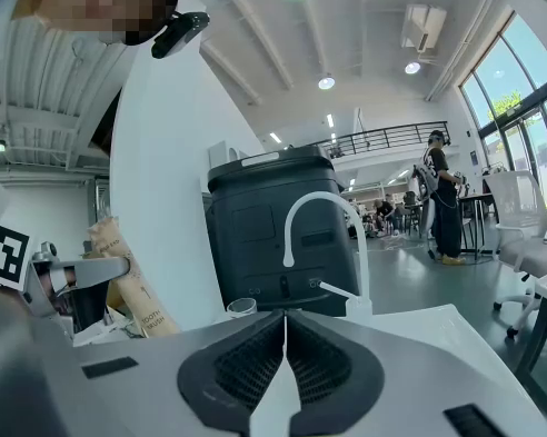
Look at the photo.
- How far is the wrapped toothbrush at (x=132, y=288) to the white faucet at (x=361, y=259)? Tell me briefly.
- Straight line: 376 mm.
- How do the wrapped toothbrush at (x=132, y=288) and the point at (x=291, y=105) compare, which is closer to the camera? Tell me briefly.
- The wrapped toothbrush at (x=132, y=288).
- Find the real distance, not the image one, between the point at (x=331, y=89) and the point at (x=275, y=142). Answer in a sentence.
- That's roughly 2600 mm.
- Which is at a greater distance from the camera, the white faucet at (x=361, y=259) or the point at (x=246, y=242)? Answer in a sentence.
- My answer is the point at (x=246, y=242).
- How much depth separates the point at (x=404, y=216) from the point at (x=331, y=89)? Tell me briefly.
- Around 951 mm deeper.
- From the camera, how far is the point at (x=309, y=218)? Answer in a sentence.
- It's 579 mm away.
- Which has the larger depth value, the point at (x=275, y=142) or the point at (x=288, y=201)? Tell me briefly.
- the point at (x=275, y=142)
